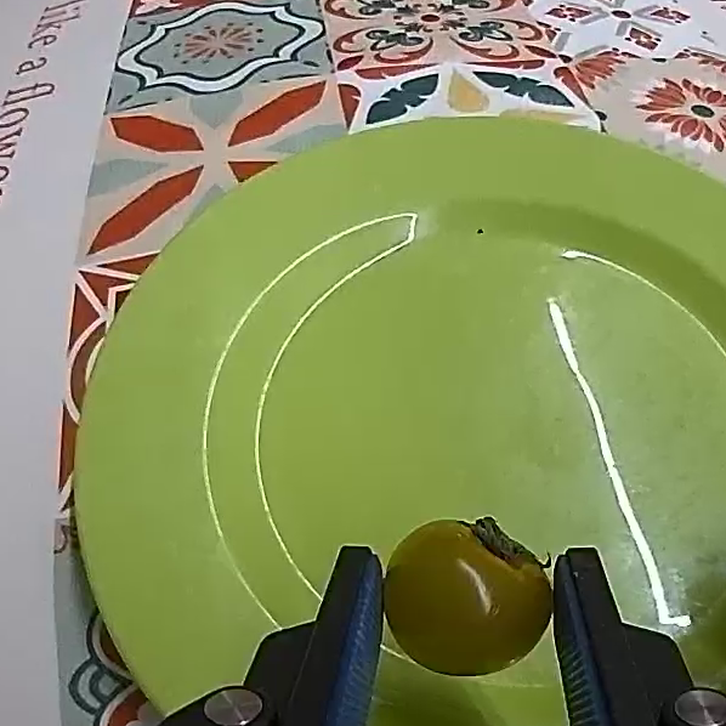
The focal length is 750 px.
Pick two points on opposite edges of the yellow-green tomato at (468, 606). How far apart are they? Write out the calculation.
Physical span ≈ 2.6 cm
Edges: (463, 521), (473, 677)
Span in pixels = sqrt((473 - 463)^2 + (677 - 521)^2) = 156 px
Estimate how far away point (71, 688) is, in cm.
14.8
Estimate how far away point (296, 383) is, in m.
0.19
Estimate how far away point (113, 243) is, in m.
0.23
